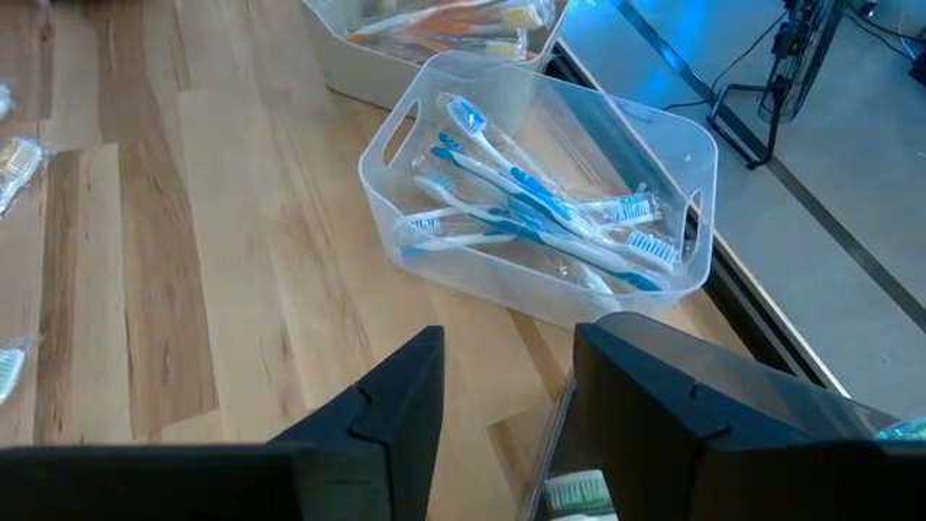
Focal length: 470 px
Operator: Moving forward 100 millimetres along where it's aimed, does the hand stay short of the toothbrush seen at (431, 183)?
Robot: Yes.
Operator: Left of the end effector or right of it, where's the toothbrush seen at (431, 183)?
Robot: Left, no doubt.
